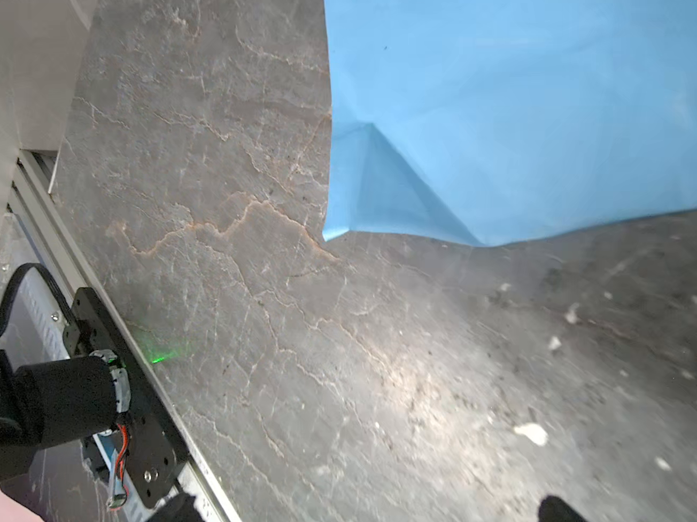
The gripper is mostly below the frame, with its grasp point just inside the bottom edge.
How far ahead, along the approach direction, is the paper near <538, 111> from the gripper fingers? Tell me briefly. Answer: 109 mm more.
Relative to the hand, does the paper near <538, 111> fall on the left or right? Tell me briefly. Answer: Hmm, right.
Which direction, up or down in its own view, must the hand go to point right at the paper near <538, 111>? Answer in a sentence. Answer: The answer is up.
